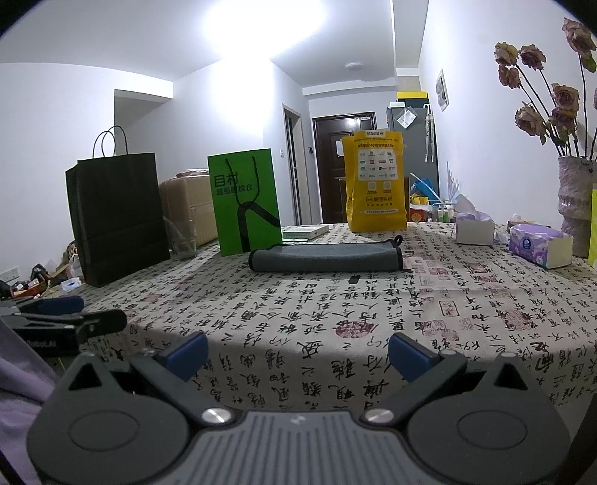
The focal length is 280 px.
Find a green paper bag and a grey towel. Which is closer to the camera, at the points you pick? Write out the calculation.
Green paper bag: at (241, 177), depth: about 68.3 cm
Grey towel: at (353, 256), depth: about 49.0 cm
Depths: 49.0 < 68.3
Closer to the camera: grey towel
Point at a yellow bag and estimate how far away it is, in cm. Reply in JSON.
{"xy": [372, 154], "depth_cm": 72.8}
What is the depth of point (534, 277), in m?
0.356
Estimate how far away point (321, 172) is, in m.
4.962
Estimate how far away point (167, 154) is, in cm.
331.7
